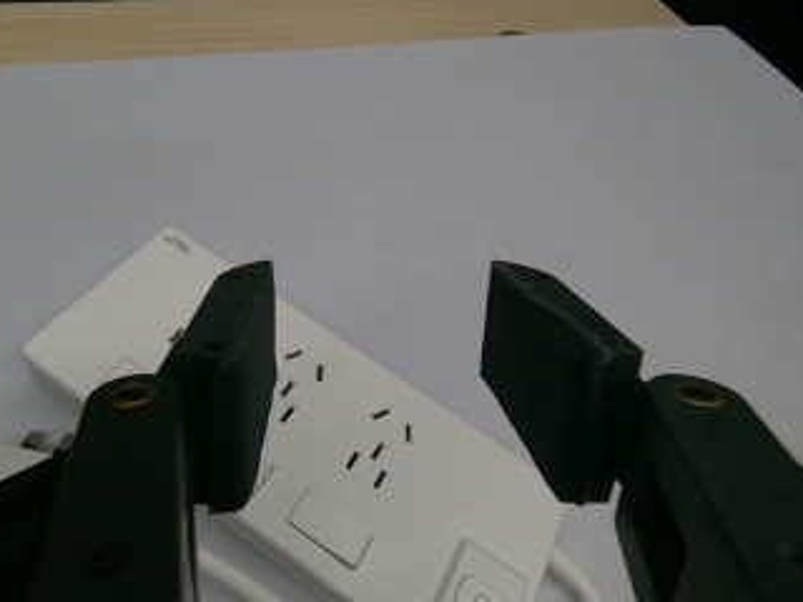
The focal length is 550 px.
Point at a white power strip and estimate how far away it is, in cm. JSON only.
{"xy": [397, 510], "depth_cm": 20.5}
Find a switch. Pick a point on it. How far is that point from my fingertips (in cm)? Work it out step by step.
Where the fingertips would meet: pixel (392, 310), depth ~ 11.2 cm
Switch: pixel (335, 528), depth ~ 19.6 cm
Ahead = object depth - fingertip depth = 19.6 - 11.2 = 8.4 cm
Right of the fingertips ~ -1.3 cm
Down from the fingertips ~ 8.0 cm
Total distance = sqrt(ahead**2 + right**2 + down**2) = sqrt(8.4**2 + (-1.3)**2 + 8.0**2) = 11.7 cm
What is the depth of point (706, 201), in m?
0.392
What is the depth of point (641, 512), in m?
0.072
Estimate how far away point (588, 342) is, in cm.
7.9
